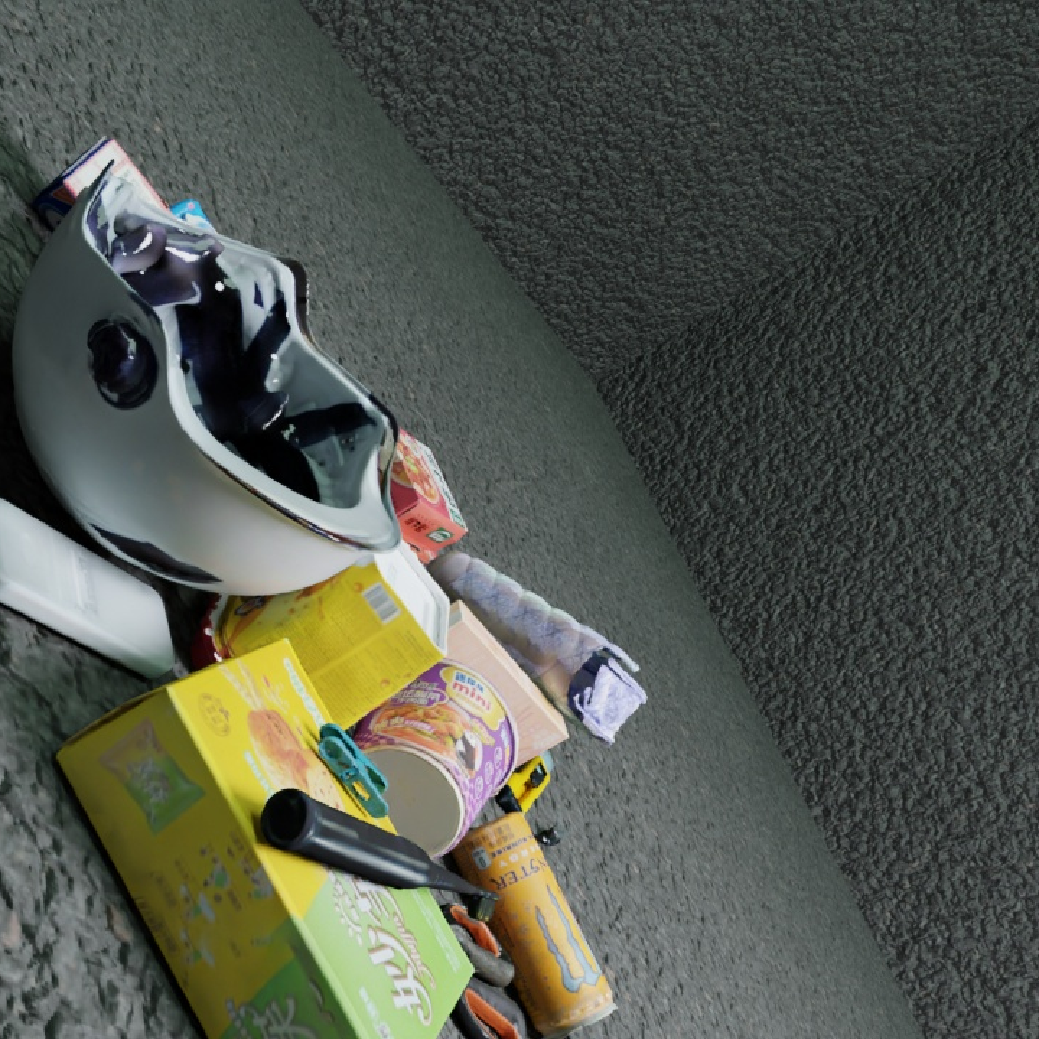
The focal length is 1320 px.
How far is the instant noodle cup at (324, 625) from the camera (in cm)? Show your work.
Edges: (198, 664), (445, 593)
Physical span parallel to the image plane ≈ 15.3 cm
Span in the image = √((445 − 198)² + (664 − 593)²) = 257 px
Distance from the camera = focal length × physical span / span in the image = 1320 × 15.3 / 257 = 78.6 cm
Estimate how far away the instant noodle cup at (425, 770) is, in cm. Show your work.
Edges: (388, 815), (514, 723)
Physical span parallel to the image plane ≈ 9.8 cm
Span in the image = √((514 − 388)² + (815 − 723)²) = 156 px
Distance from the camera = focal length × physical span / span in the image = 1320 × 9.8 / 156 = 82.9 cm
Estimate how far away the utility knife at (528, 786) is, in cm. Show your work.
Edges: (550, 752), (505, 812)
Physical span parallel to the image plane ≈ 6.6 cm
Span in the image = √((550 − 505)² + (812 − 752)²) = 75 px
Distance from the camera = focal length × physical span / span in the image = 1320 × 6.6 / 75 = 116.2 cm
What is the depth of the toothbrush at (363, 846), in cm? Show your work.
Edges: (262, 810), (497, 897)
Physical span parallel to the image plane ≈ 12.2 cm
Span in the image = √((497 − 262)² + (897 − 810)²) = 251 px
Distance from the camera = focal length × physical span / span in the image = 1320 × 12.2 / 251 = 64.2 cm
